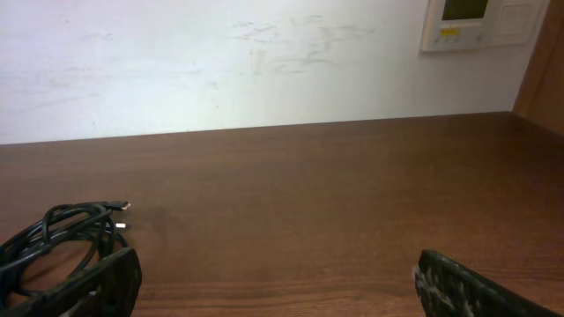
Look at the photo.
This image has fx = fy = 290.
pixel x=56, y=76 range from camera:
0.553m
estimated 3D distance, pixel x=333, y=73 to pixel x=24, y=187:
0.585m
pixel x=254, y=238/pixel x=333, y=73 farther from lens:
pixel x=333, y=73
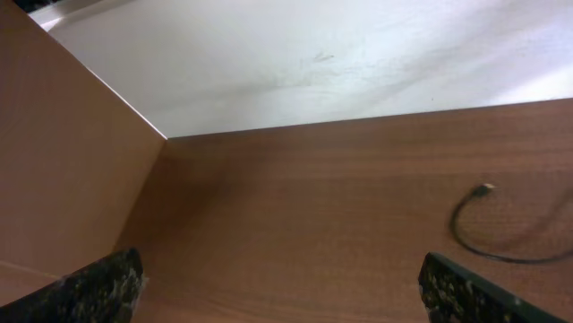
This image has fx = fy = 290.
pixel x=115, y=178 range from camera:
0.711m
estimated 3D distance, pixel x=537, y=22 to pixel x=533, y=190:
0.249m
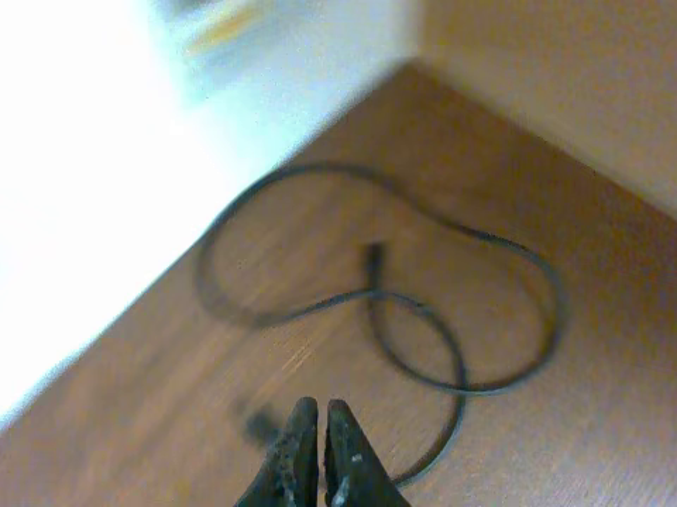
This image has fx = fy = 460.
pixel x=459, y=433 range from camera:
0.333m
estimated 3D distance, pixel x=435, y=89 to pixel x=175, y=249:
0.300m
